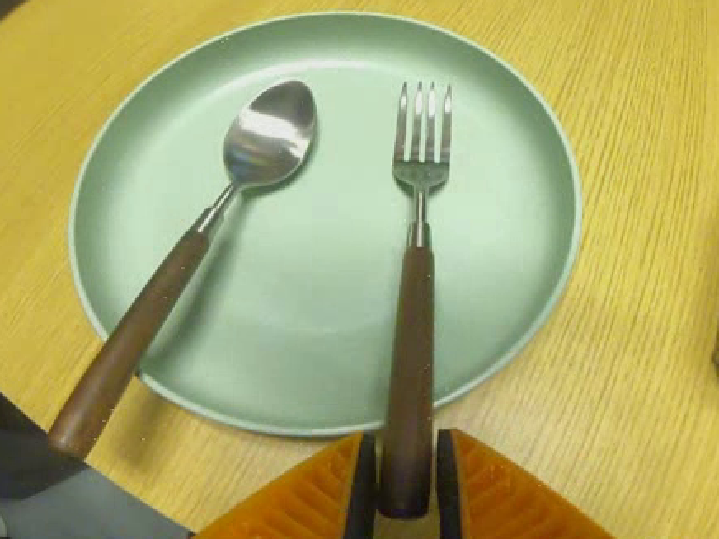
Taking depth into account, what's the distance between the surface at column 195, row 40 and the surface at column 416, row 417? Say it as you would aloud. Answer: eleven inches
From where the camera is, is the surface at column 28, row 162 the more distant one compared to the surface at column 416, row 417? (yes/no) Answer: yes
How far is it from the surface at column 596, row 91 over to the surface at column 190, row 192? Say it as you would aloud. Answer: eight inches
